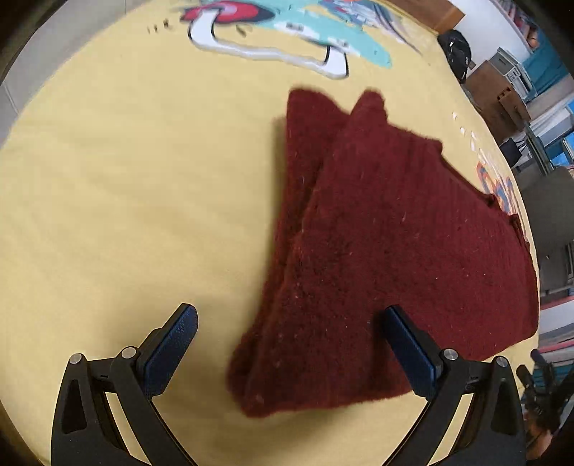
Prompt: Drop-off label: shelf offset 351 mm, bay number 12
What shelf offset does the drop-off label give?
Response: 351 mm

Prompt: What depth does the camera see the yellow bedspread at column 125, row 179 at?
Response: 11.3 centimeters

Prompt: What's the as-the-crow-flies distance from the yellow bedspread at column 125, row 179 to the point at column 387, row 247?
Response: 17.7 centimeters

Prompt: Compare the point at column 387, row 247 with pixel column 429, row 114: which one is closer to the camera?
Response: the point at column 387, row 247

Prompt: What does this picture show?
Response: A folded dark red piece of fabric lies on a pale yellow cloth with a colourful printed design, with black gripper fingers at the bottom edge.

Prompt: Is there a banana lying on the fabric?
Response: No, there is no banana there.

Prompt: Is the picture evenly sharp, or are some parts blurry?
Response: Some parts are blurry

